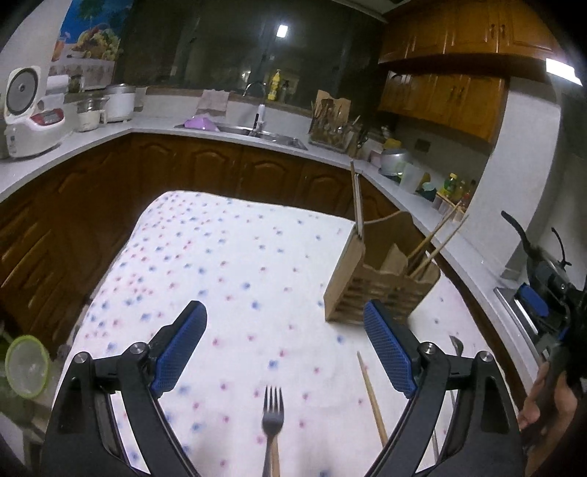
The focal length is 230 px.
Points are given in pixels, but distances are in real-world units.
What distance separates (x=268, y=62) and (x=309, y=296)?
1861mm

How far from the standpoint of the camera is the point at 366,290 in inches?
11.64

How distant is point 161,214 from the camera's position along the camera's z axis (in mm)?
446

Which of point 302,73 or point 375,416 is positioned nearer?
point 375,416

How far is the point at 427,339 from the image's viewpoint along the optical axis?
334 mm

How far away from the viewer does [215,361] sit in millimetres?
234

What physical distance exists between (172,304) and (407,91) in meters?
1.802

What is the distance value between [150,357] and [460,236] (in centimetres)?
111.2

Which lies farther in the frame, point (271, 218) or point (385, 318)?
point (271, 218)

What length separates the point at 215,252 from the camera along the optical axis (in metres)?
0.399

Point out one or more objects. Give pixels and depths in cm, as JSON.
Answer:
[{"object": "loose chopstick", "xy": [371, 394], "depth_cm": 23.4}, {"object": "fork", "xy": [272, 414], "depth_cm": 19.6}, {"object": "dotted tablecloth", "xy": [228, 257], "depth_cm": 39.8}, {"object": "wooden utensil holder", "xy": [381, 278], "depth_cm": 28.2}]

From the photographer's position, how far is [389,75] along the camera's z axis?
137.4cm

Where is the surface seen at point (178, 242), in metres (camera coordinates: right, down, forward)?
(-0.192, 0.002, 0.390)

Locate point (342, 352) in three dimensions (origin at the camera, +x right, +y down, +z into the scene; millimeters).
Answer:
(86, 158, 290)

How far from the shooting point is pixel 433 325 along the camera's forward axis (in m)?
0.368

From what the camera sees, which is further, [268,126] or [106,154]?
[268,126]

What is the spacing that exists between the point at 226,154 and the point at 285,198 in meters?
0.438

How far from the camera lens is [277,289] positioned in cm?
36.5
